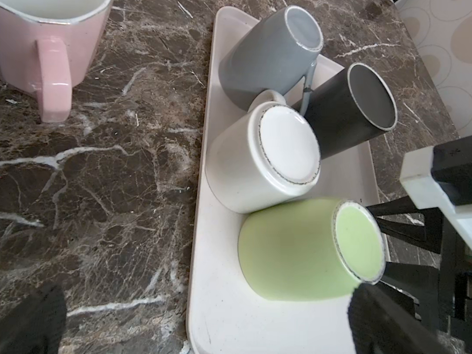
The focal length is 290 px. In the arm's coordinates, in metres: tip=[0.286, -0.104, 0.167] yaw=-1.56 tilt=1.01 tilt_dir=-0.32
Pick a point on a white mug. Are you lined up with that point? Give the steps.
White mug: pixel (264, 155)
Where the gripper would land if lowered vertically: (108, 297)
Error right in the picture ≈ 0.094 m
Error up in the picture ≈ 0.094 m
Picture right, in the arm's axes = (cos(yaw), sin(yaw)) = (cos(-1.56), sin(-1.56)) = (0.011, -1.000)
Picture up, in the arm's axes = (-sin(yaw), cos(yaw)) = (1.000, 0.011)
Move = error right × picture right + error up × picture up = 0.094 × (0.011, -1.000) + 0.094 × (1.000, 0.011) = (0.095, -0.093) m
Goal = tip + move = (0.286, -0.104) + (0.095, -0.093) = (0.381, -0.197) m
Length of the move = √(0.095² + (-0.093)²) = 0.133 m
Lined up (within 0.02 m)? 0.133 ≥ 0.02, so no
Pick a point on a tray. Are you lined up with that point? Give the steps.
Tray: pixel (250, 335)
Where the gripper would land if lowered vertically: (108, 297)
Error right in the picture ≈ 0.128 m
Error up in the picture ≈ -0.029 m
Picture right, in the arm's axes = (cos(yaw), sin(yaw)) = (cos(-1.56), sin(-1.56)) = (0.011, -1.000)
Picture up, in the arm's axes = (-sin(yaw), cos(yaw)) = (1.000, 0.011)
Move = error right × picture right + error up × picture up = 0.128 × (0.011, -1.000) + (-0.029) × (1.000, 0.011) = (-0.028, -0.128) m
Goal = tip + move = (0.286, -0.104) + (-0.028, -0.128) = (0.258, -0.232) m
Length of the move = √((-0.028)² + (-0.128)²) = 0.131 m
Lined up (within 0.02 m)? 0.131 ≥ 0.02, so no
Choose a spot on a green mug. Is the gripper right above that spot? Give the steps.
Green mug: pixel (311, 247)
Where the gripper would land if lowered vertically: (108, 297)
Error right in the picture ≈ 0.129 m
Error up in the picture ≈ 0.030 m
Picture right, in the arm's axes = (cos(yaw), sin(yaw)) = (cos(-1.56), sin(-1.56)) = (0.011, -1.000)
Picture up, in the arm's axes = (-sin(yaw), cos(yaw)) = (1.000, 0.011)
Move = error right × picture right + error up × picture up = 0.129 × (0.011, -1.000) + 0.030 × (1.000, 0.011) = (0.031, -0.129) m
Goal = tip + move = (0.286, -0.104) + (0.031, -0.129) = (0.317, -0.233) m
Length of the move = √(0.031² + (-0.129)²) = 0.133 m
Lined up (within 0.02 m)? 0.133 ≥ 0.02, so no
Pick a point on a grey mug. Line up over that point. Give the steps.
Grey mug: pixel (273, 55)
Where the gripper would land if lowered vertically: (108, 297)
Error right in the picture ≈ 0.119 m
Error up in the picture ≈ 0.202 m
Picture right, in the arm's axes = (cos(yaw), sin(yaw)) = (cos(-1.56), sin(-1.56)) = (0.011, -1.000)
Picture up, in the arm's axes = (-sin(yaw), cos(yaw)) = (1.000, 0.011)
Move = error right × picture right + error up × picture up = 0.119 × (0.011, -1.000) + 0.202 × (1.000, 0.011) = (0.203, -0.117) m
Goal = tip + move = (0.286, -0.104) + (0.203, -0.117) = (0.489, -0.221) m
Length of the move = √(0.203² + (-0.117)²) = 0.234 m
Lined up to begin with (within 0.02 m)? 0.234 ≥ 0.02, so no
